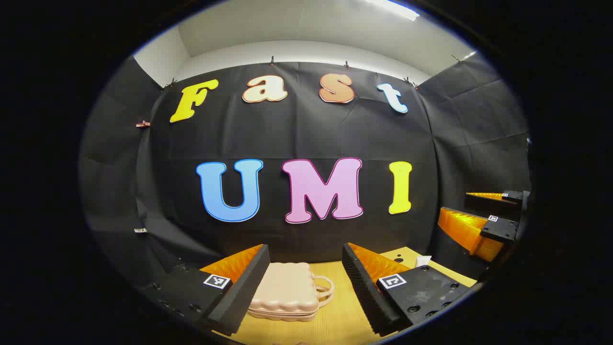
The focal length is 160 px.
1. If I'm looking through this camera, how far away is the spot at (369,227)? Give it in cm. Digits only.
71.4
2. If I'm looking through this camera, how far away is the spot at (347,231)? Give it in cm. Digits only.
70.5
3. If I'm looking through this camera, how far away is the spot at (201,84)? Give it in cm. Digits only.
63.3
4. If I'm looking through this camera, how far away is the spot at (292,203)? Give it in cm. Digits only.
67.0
